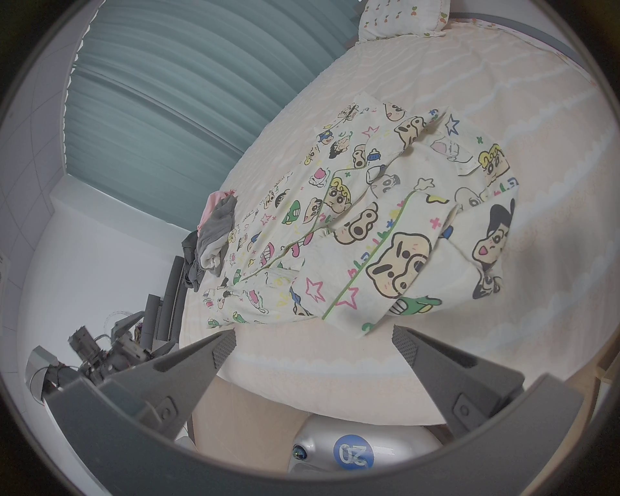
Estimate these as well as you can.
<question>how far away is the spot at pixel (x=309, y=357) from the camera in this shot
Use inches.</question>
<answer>Approx. 6.8 in.</answer>
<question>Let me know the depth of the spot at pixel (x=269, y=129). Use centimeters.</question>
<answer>Approx. 88.4 cm.</answer>
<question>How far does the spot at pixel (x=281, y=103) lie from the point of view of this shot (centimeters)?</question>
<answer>Approx. 113.9 cm.</answer>
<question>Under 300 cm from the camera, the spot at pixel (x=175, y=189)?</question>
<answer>Yes.</answer>
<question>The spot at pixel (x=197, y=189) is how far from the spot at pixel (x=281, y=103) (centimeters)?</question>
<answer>Approx. 136.7 cm.</answer>
